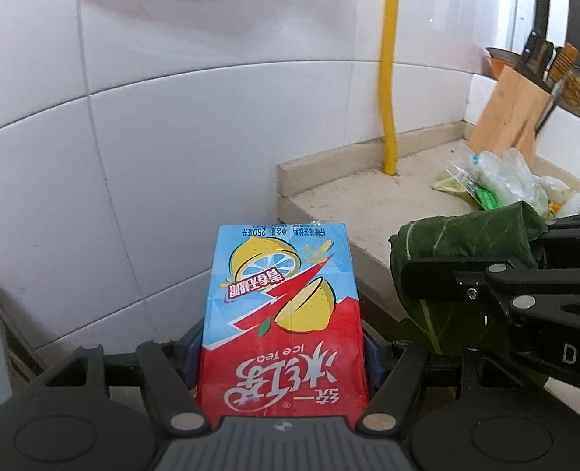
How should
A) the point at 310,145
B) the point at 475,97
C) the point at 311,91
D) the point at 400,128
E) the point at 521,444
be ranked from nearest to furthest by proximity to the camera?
the point at 521,444 < the point at 311,91 < the point at 310,145 < the point at 400,128 < the point at 475,97

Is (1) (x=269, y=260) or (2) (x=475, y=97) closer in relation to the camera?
(1) (x=269, y=260)

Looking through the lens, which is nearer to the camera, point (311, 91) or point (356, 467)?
point (356, 467)

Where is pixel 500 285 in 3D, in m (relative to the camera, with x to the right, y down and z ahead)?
(0.070, 0.016, 0.090)

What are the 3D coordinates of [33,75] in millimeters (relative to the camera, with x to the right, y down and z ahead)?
(-207, -133, 178)

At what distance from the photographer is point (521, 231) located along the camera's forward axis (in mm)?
104

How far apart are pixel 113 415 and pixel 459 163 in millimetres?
500

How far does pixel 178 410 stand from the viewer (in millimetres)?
61

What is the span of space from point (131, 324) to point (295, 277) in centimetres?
32.6

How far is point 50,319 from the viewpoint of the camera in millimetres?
289

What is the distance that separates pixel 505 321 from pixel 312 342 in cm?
7.2

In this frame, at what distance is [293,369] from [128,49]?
278 mm

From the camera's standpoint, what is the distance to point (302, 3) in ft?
0.988

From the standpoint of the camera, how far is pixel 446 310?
5.38 inches

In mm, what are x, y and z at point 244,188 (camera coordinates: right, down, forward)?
(-56, -57, 391)

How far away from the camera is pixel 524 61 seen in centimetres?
45.6

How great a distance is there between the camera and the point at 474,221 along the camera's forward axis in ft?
0.412

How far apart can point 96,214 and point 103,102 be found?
11.1 cm

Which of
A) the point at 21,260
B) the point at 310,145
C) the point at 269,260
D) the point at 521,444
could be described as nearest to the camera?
the point at 521,444

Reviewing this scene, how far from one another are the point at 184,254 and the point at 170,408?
33.5 centimetres

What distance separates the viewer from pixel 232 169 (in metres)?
0.366

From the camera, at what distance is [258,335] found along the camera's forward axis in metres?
0.123

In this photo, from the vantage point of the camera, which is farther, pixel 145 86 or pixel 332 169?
pixel 332 169
